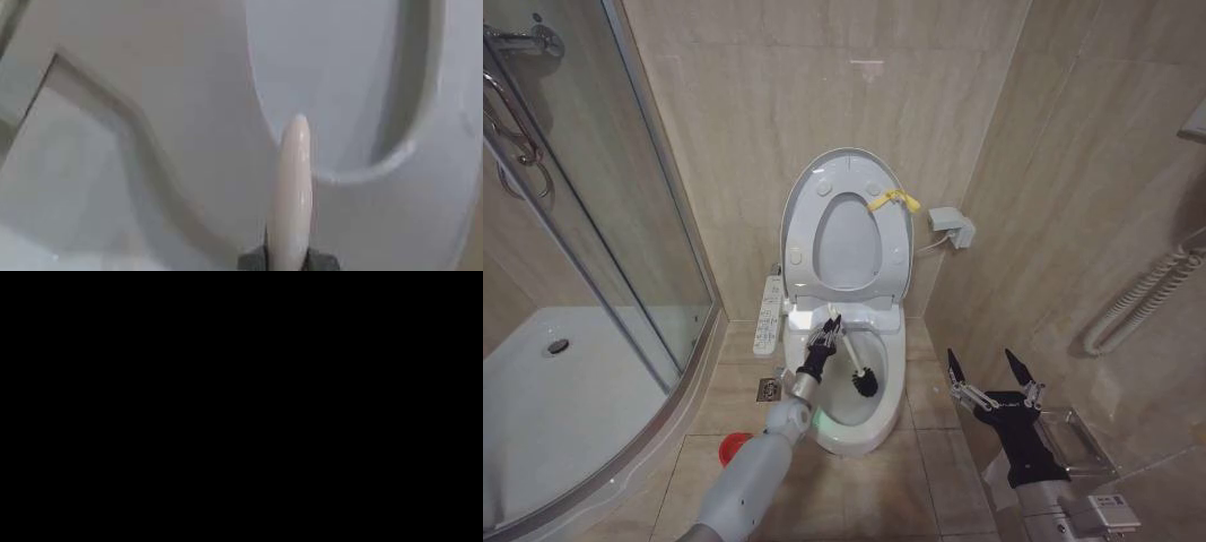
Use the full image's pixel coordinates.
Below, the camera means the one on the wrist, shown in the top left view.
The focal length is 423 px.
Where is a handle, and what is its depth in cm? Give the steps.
Position in the image: (294, 181)
Opposite edges: (269, 212), (311, 217)
Apparent size = √((311 - 269)² + (217 - 212)²) = 42 px
Physical size ≈ 1.9 cm
Distance = focal length · physical size / apparent size = 423 · 1.9 / 42 = 19.1 cm
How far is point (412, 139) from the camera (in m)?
0.36
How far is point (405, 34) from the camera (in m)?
0.41
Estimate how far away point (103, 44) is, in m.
0.26
